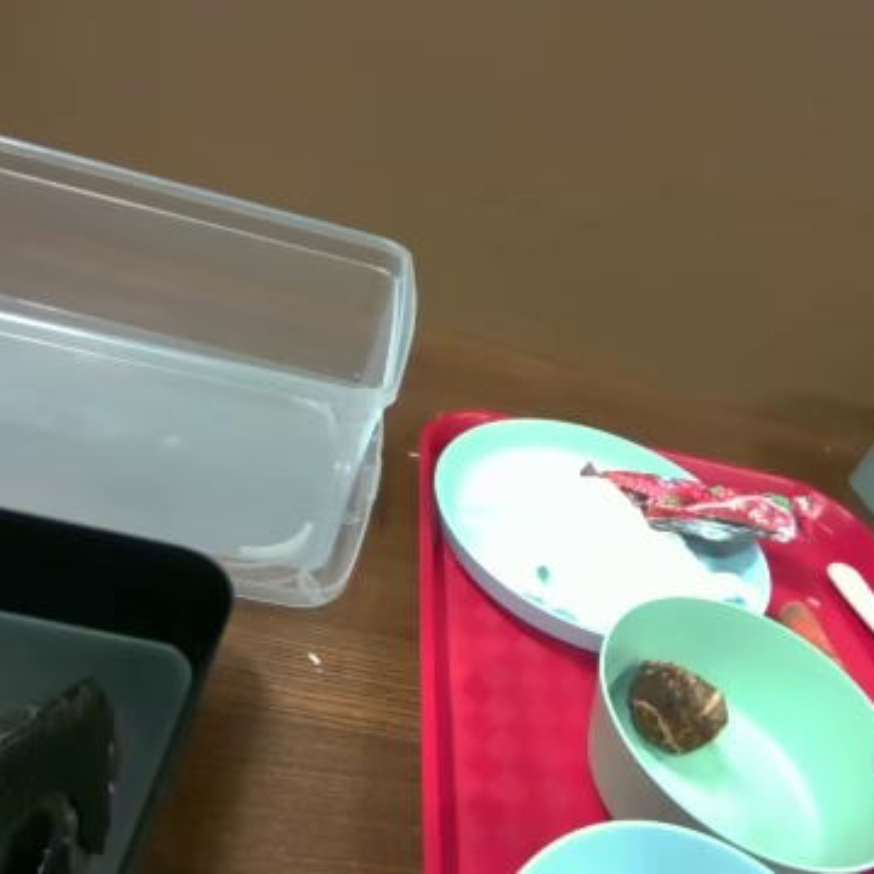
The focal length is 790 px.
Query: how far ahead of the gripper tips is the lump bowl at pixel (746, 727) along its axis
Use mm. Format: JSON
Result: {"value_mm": 172}
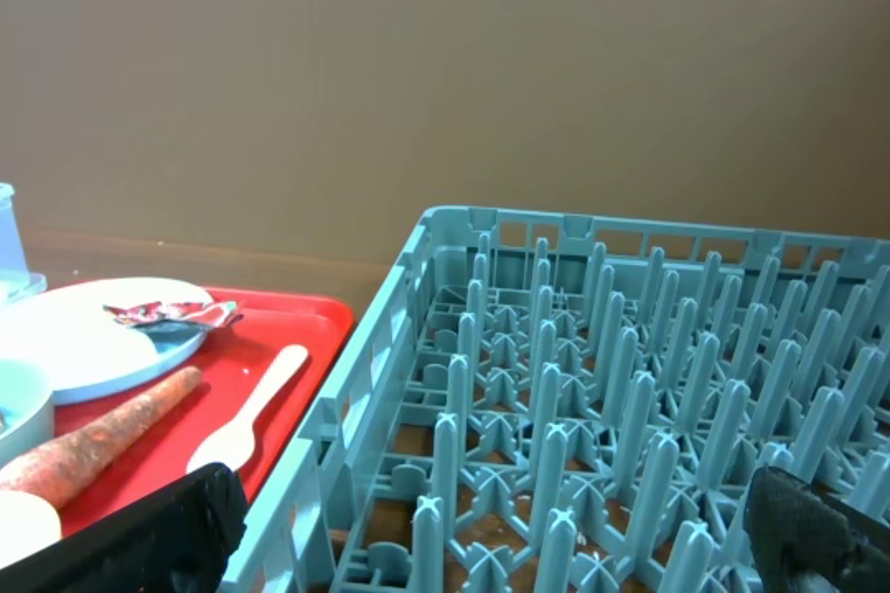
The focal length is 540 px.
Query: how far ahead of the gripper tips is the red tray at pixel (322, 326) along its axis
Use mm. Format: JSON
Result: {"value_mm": 366}
